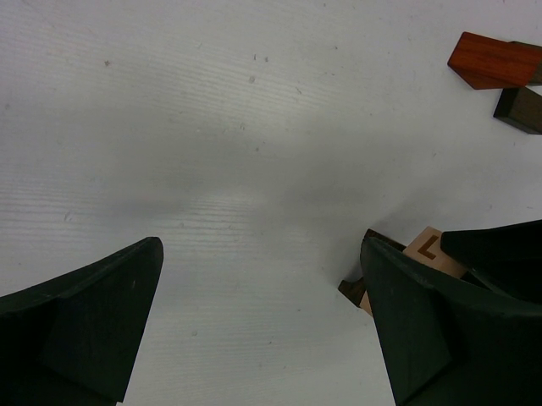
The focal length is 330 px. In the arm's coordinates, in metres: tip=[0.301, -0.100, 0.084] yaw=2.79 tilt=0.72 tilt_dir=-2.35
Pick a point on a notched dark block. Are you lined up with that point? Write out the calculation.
Notched dark block: pixel (518, 109)
Going straight down, the gripper lands at: (218, 217)
Gap right in the picture ≈ 0.268 m
Gap up in the picture ≈ 0.081 m
Picture right, in the arm's axes = (cos(yaw), sin(yaw)) = (cos(2.79), sin(2.79)) = (-0.939, 0.344)
Picture up, in the arm's axes = (-sin(yaw), cos(yaw)) = (-0.344, -0.939)
Move = gap right · picture right + gap up · picture up = 0.268 · (-0.939, 0.344) + 0.081 · (-0.344, -0.939) = (-0.280, 0.016) m
Target = tip + move = (0.301, -0.100) + (-0.280, 0.016) = (0.021, -0.084) m
Distance to move = √((-0.280)² + 0.016²) = 0.280 m
Lined up (within 0.02 m)? 0.280 ≥ 0.02, so no
